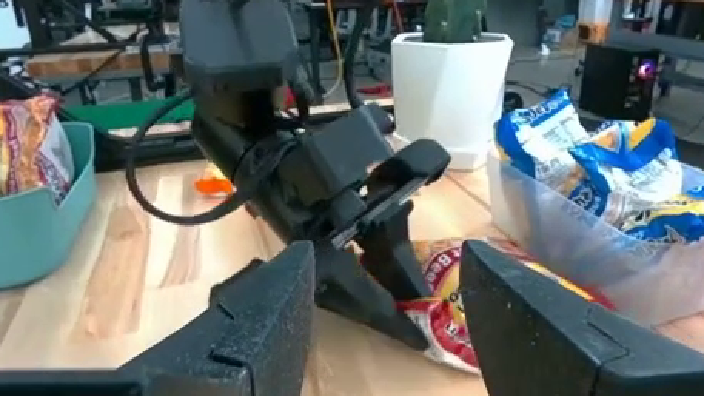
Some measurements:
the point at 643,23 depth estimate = 332.7 cm
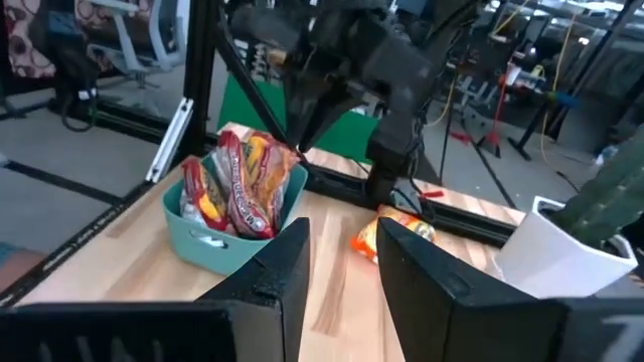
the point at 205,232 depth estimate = 35.9 cm
